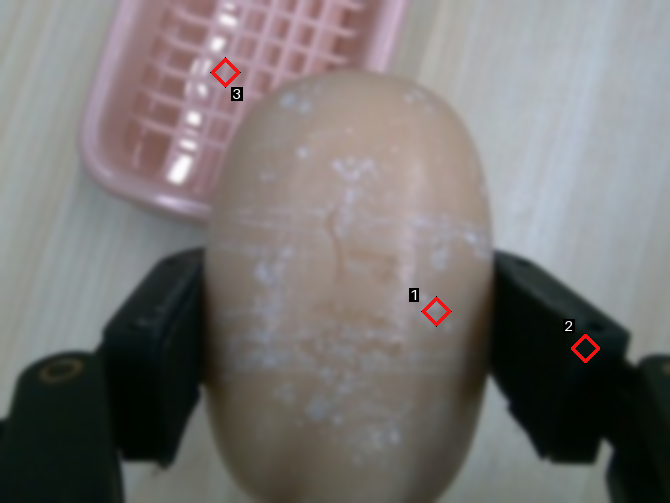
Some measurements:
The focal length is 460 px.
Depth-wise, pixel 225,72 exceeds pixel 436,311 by 8.1 cm.
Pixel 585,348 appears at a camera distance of 6.9 cm.
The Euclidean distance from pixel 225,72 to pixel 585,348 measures 13.9 cm.
